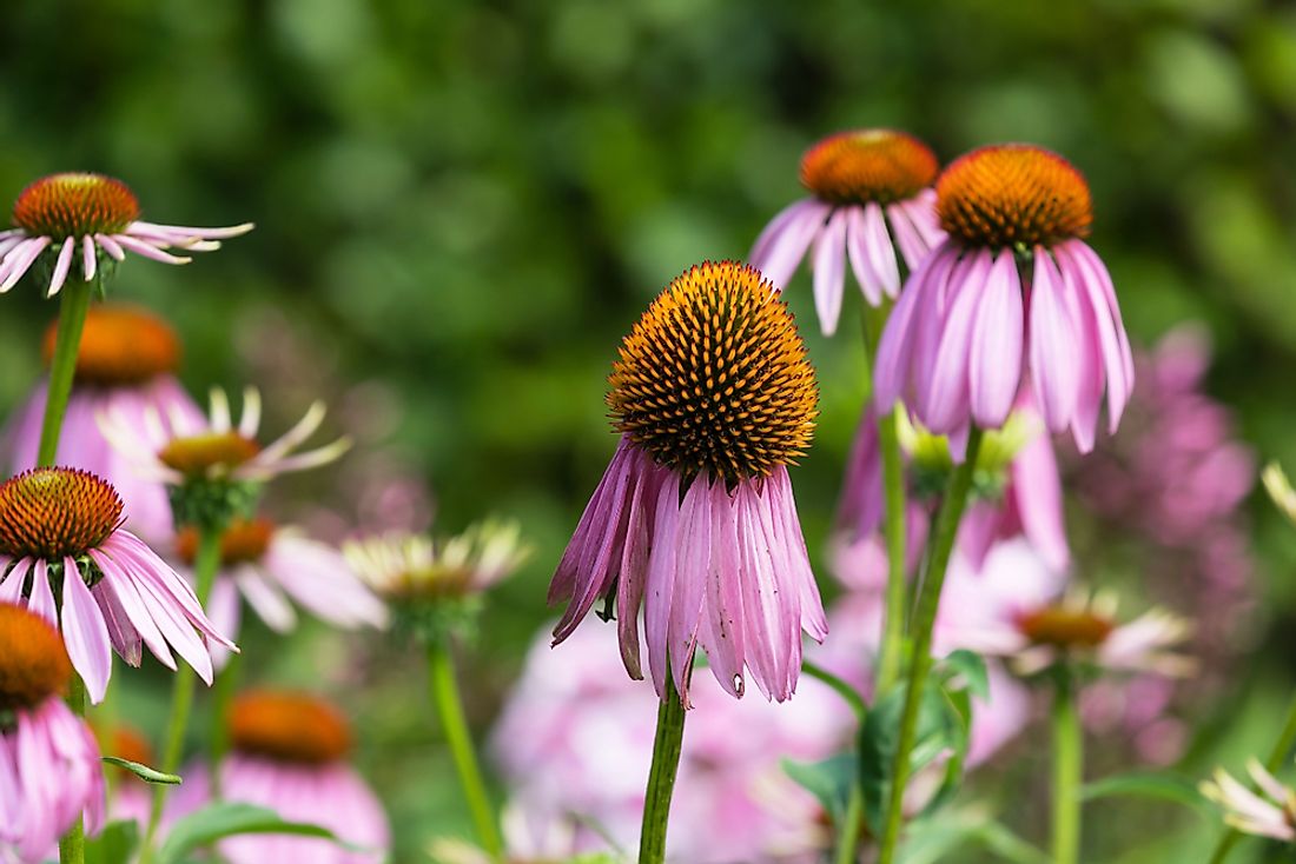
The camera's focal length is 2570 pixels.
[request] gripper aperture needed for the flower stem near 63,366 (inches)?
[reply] roughly 0.2 in
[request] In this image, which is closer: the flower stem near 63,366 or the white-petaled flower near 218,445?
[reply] the flower stem
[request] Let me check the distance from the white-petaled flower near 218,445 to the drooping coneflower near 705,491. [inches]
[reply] roughly 8.4 in
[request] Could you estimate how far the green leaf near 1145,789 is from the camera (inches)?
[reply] roughly 23.0 in
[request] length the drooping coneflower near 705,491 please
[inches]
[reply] roughly 3.1 in
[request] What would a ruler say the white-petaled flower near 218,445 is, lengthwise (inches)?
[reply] roughly 2.4 in
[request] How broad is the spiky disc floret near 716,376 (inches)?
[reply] roughly 1.5 in
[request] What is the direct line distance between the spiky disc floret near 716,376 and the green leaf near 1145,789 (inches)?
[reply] roughly 7.1 in
